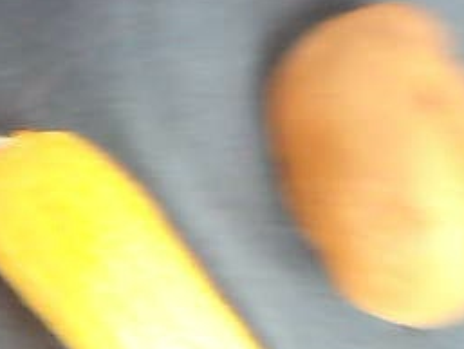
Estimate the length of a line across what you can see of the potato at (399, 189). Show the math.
Real span ≈ 9.4 cm
Edge pixels: (350, 11), (437, 327)
Apparent span = √((437 - 350)² + (327 - 11)²) = 328 px
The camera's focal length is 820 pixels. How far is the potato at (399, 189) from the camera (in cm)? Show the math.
Depth = focal length · real span / apparent span = 820 · 9.4 / 328 = 23.5 cm
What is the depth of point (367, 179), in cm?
22.0
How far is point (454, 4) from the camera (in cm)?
29.0
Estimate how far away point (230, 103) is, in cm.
26.1
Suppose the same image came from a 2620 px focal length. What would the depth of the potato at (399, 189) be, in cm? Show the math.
Depth = focal length · real span / apparent span = 2620 · 9.4 / 328 = 75.1 cm
